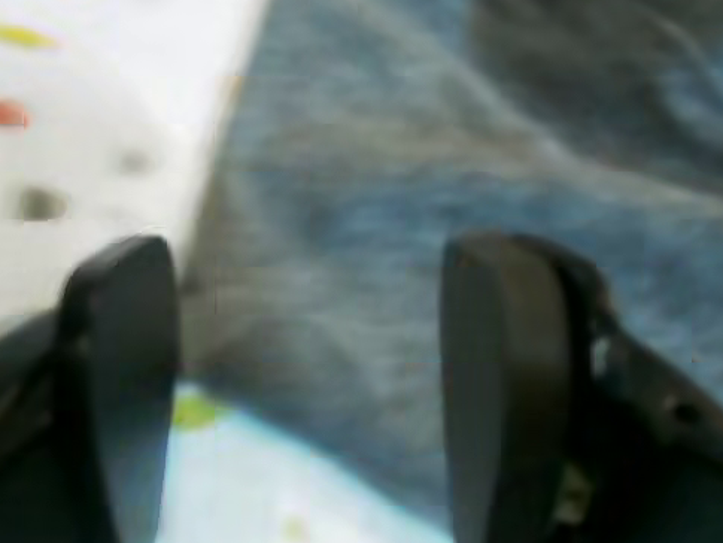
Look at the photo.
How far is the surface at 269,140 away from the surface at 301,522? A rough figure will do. around 3 inches
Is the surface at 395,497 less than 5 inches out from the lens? no
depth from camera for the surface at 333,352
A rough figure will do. around 6 inches
